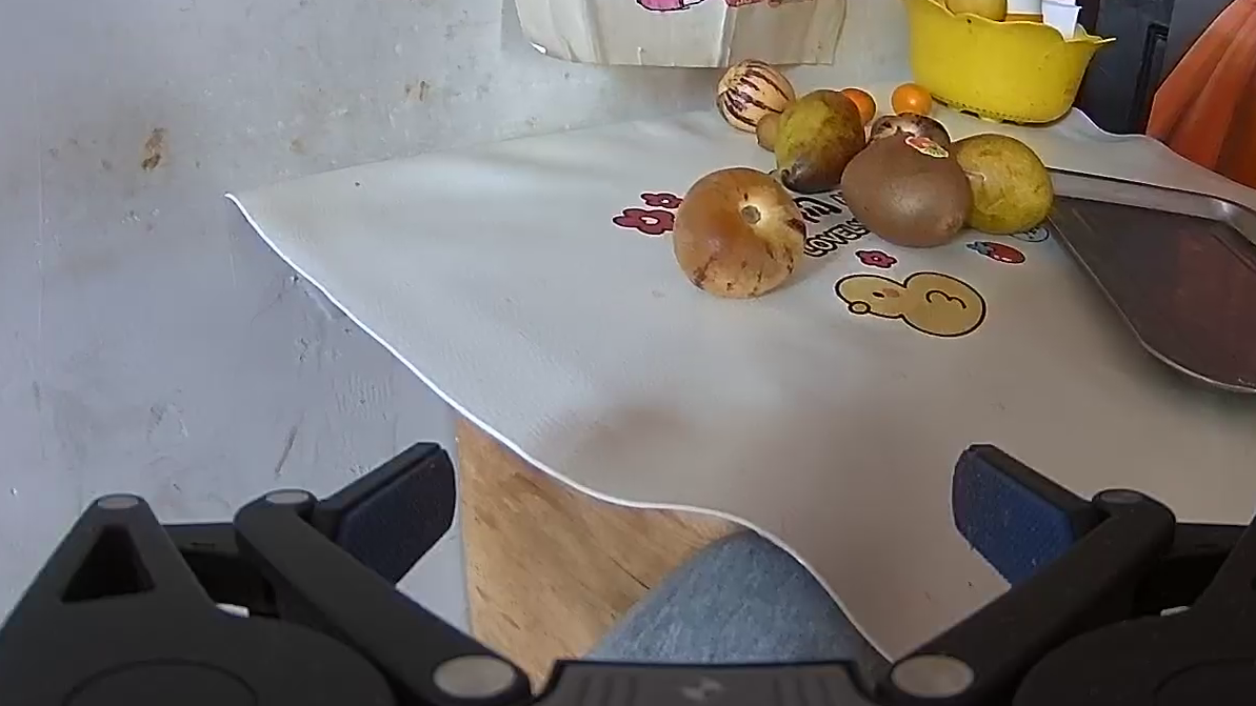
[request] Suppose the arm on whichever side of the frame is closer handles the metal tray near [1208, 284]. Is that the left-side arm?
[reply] No
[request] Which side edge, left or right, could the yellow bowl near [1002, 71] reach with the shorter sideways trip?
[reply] Right
